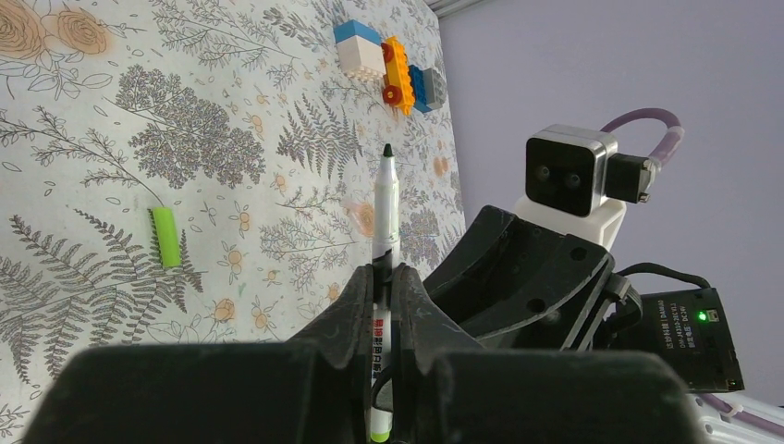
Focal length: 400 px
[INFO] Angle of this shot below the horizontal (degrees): 29
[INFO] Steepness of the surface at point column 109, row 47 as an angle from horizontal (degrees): 0
